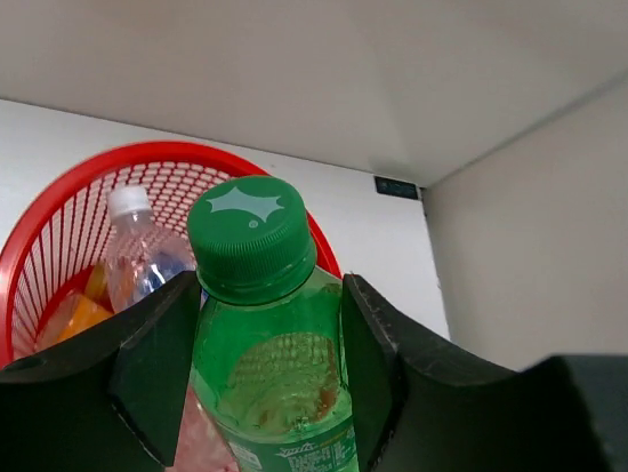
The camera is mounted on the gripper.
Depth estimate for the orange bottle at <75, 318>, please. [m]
0.395 meters.

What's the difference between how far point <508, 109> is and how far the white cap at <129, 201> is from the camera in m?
0.304 meters.

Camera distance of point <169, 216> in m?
0.407 meters.

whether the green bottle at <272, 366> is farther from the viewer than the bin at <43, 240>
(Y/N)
N.

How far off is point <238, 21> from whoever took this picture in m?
0.431 meters.

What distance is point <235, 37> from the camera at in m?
0.451 meters.

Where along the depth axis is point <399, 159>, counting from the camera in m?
0.747 meters.

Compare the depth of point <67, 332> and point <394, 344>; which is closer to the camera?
Point <394, 344>.

